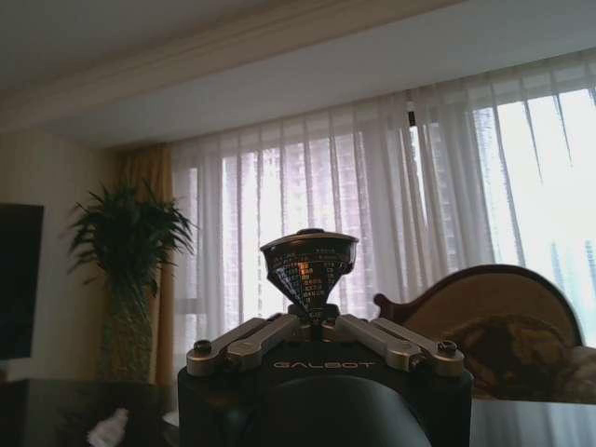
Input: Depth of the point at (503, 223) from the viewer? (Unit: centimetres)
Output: Looks like 224 centimetres.
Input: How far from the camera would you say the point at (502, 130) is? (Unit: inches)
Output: 92 inches, roughly.
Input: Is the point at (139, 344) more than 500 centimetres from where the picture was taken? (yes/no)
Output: No
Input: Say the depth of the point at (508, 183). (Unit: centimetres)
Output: Its depth is about 227 centimetres.
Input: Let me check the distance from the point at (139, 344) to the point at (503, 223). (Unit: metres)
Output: roughly 2.34 metres
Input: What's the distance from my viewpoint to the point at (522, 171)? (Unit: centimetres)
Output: I'd estimate 225 centimetres.
